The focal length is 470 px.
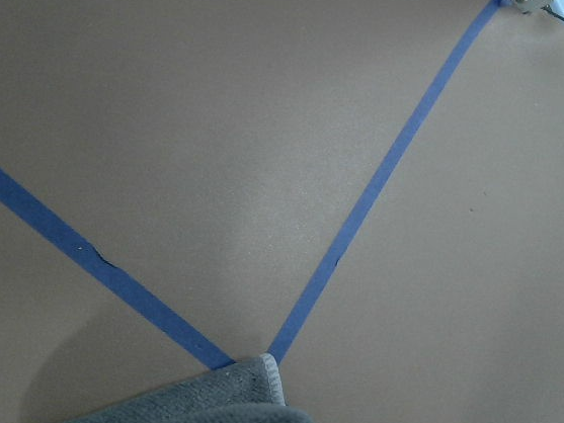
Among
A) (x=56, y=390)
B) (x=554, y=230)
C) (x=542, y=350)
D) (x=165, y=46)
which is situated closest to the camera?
(x=56, y=390)

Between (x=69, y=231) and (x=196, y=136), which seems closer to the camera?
(x=69, y=231)

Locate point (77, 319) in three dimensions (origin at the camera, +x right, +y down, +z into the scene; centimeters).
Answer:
(-8.8, 4.6, 20.1)

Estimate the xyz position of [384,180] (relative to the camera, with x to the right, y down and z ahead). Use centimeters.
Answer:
(6.5, -2.0, 29.8)

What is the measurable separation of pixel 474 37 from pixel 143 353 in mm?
327

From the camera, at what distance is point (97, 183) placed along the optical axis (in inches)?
8.37

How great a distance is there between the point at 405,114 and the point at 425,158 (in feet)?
0.107

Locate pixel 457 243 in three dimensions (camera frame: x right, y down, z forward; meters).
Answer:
(0.119, 0.022, 0.323)

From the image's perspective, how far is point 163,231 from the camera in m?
0.225

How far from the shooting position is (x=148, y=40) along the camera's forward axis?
23.4cm

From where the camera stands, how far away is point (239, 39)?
26.0 centimetres

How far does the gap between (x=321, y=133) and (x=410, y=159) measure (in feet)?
0.234

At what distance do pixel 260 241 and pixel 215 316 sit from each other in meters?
0.045

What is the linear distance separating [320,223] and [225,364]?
0.093 m

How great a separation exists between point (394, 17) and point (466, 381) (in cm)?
24.8

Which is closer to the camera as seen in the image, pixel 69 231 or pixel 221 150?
pixel 69 231

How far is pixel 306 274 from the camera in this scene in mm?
260

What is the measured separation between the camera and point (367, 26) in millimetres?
309

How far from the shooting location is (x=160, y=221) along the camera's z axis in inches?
8.84

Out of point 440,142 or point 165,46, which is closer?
point 165,46

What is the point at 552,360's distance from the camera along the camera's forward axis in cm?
35.6

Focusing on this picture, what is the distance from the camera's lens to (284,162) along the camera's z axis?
263mm

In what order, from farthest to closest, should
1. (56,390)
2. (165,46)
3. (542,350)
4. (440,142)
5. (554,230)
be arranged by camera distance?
(554,230)
(542,350)
(440,142)
(165,46)
(56,390)
